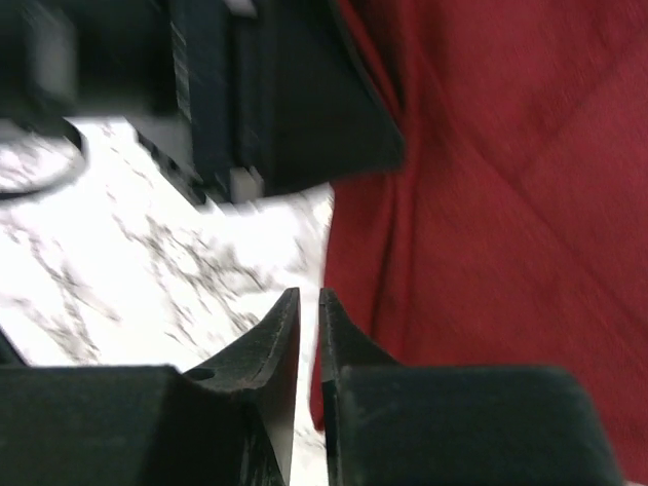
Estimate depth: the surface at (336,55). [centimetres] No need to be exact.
About 13 centimetres from the camera.

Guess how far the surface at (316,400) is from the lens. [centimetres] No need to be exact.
Estimated at 22 centimetres.

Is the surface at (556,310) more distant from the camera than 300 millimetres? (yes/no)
no

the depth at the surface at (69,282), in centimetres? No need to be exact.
I'd estimate 29 centimetres.

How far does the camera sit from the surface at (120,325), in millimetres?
That's 280 millimetres.

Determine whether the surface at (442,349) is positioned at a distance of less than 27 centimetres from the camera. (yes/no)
yes

